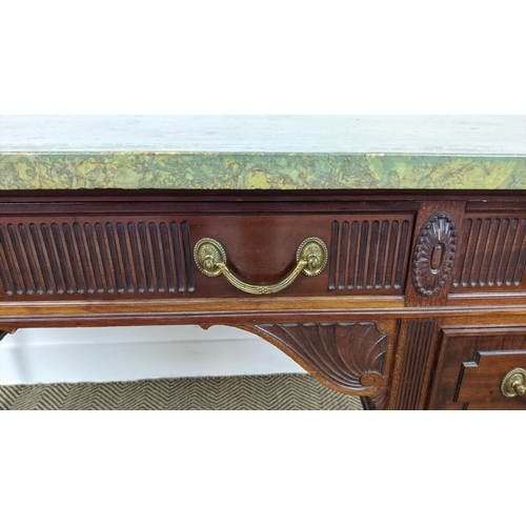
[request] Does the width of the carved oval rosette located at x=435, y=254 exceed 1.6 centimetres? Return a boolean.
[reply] True
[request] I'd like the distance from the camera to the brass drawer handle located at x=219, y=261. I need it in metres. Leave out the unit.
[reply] 0.62
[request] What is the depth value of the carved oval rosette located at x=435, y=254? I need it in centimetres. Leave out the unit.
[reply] 62
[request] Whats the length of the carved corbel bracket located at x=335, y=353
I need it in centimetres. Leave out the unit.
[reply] 16
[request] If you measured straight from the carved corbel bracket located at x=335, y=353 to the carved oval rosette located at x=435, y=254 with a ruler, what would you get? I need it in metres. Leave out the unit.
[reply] 0.15
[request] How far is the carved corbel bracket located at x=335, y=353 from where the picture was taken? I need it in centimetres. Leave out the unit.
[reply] 67
